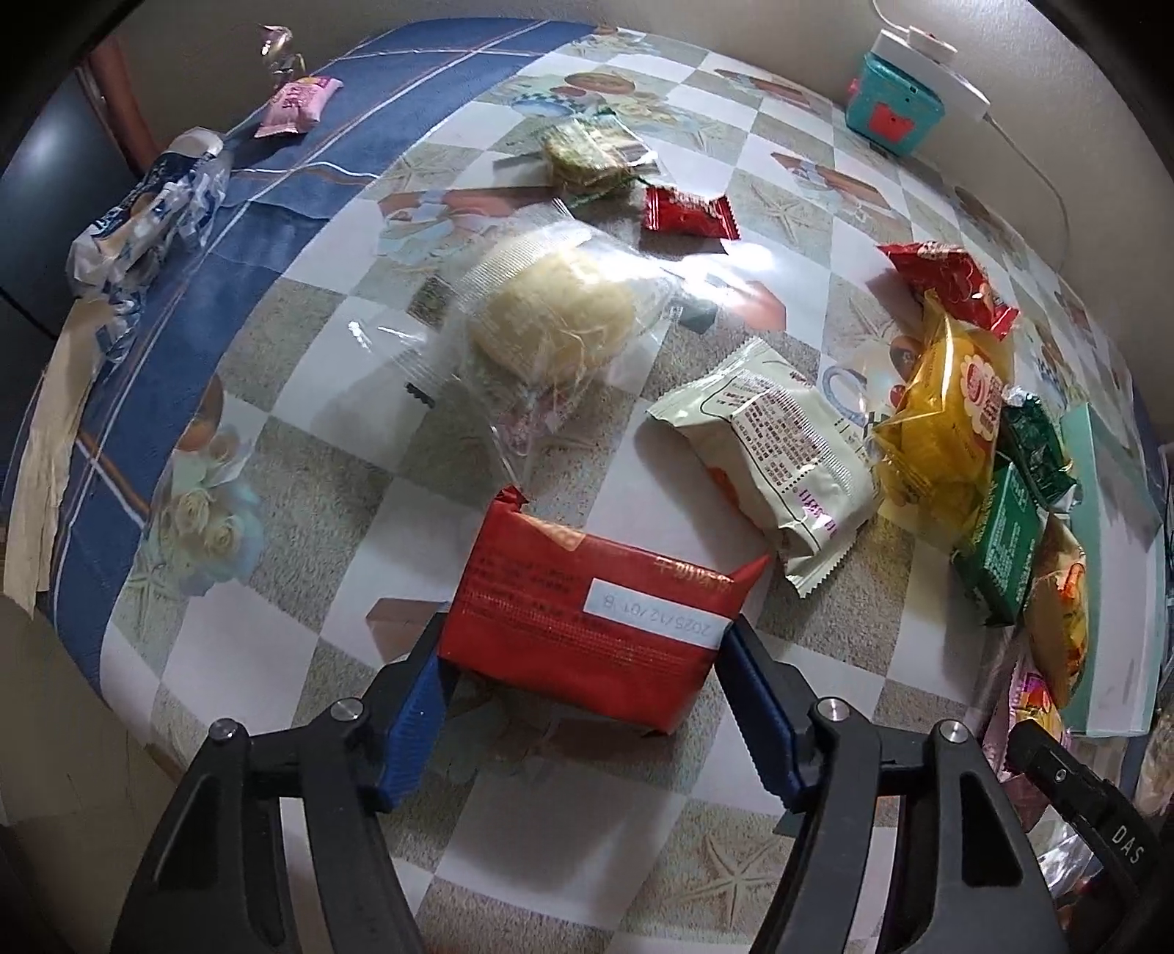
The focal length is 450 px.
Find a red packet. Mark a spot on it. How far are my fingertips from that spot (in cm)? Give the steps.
Where the fingertips would meet: pixel (584, 621), depth ≈ 13.1 cm
Red packet: pixel (577, 617), depth ≈ 10.0 cm
Ahead = object depth − fingertip depth = 10.0 − 13.1 = -3.1 cm
Right of the fingertips ≈ -0.2 cm
Down from the fingertips ≈ -0.9 cm
Straight-line distance = √(ahead² + right² + down²) = √((-3.1)² + (-0.2)² + (-0.9)²) = 3.2 cm
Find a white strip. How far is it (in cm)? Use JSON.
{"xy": [609, 601], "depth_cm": 10.1}
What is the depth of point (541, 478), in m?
0.148
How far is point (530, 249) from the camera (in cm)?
12.3
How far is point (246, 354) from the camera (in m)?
0.151
